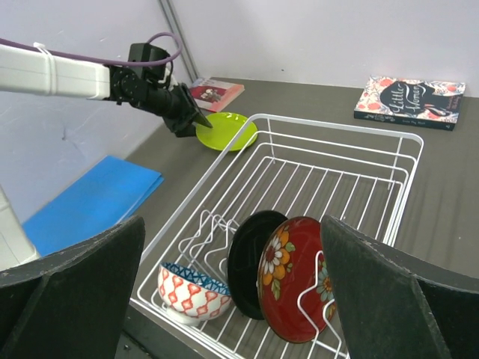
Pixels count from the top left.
[request] How far is the red floral plate at pixel (287, 268) from the end of the gripper fingers?
[reply] 0.252 meters
[request] Should the TCP slide left or right to align with the patterned bowl at pixel (195, 297)?
[reply] left
[request] What lateral correction lines the TCP up with the black plate at pixel (251, 235)?
[reply] right 0.021 meters
[request] What advance is still needed to bring the fingertips level with the black plate at pixel (251, 235)?
[reply] 0.118 meters
[request] how far do the fingers have to go forward to get to the patterned bowl at pixel (195, 297)
[reply] 0.041 meters
